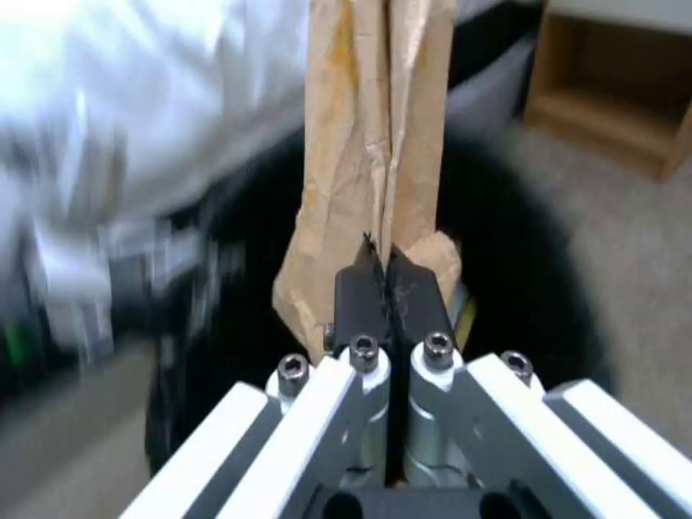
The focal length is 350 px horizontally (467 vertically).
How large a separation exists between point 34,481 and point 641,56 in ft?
5.644

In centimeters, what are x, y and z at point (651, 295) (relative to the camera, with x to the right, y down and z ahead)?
(62.3, 5.5, 72.1)

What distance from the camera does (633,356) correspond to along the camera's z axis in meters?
0.644

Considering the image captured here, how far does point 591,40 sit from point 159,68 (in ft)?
4.414

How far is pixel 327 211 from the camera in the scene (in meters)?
0.159

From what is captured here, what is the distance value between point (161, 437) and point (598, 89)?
1392 millimetres

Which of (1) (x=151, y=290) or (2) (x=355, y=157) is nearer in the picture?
(2) (x=355, y=157)

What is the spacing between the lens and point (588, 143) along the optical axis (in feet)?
3.403

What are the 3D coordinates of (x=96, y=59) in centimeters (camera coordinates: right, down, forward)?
(-31.7, -19.0, 43.9)

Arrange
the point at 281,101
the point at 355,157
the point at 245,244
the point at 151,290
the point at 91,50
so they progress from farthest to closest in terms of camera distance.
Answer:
the point at 281,101
the point at 91,50
the point at 245,244
the point at 151,290
the point at 355,157

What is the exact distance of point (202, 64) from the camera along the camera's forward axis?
50.9cm

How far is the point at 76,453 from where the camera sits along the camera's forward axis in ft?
2.065

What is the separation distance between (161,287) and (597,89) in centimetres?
137.4

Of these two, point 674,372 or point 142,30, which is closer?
point 142,30

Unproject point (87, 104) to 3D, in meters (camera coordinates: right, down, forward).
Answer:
(-0.331, -0.148, 0.442)

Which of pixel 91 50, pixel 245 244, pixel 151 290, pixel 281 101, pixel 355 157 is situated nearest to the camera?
pixel 355 157

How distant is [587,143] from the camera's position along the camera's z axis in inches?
40.93

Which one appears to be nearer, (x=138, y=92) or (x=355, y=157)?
(x=355, y=157)

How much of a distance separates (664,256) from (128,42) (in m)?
1.059

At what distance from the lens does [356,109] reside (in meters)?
0.149

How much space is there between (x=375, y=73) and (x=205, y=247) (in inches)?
6.12

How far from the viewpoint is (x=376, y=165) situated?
14.2 centimetres

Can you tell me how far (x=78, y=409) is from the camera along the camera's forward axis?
68.0cm
